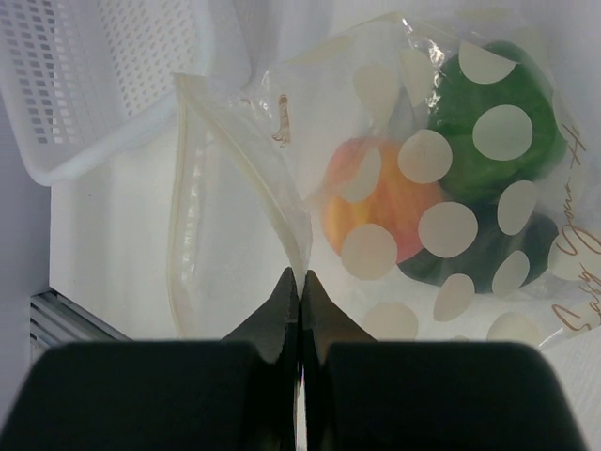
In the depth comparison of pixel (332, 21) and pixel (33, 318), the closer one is pixel (332, 21).
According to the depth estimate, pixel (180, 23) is 37.4 centimeters from the camera.
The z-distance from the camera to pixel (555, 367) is 25.9 centimeters.
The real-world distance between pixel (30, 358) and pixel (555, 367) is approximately 77.2 centimeters.
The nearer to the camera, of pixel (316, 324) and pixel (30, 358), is pixel (316, 324).
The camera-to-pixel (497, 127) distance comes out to 20.7 centimeters.
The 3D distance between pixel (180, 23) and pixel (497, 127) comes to 32.7 centimeters.
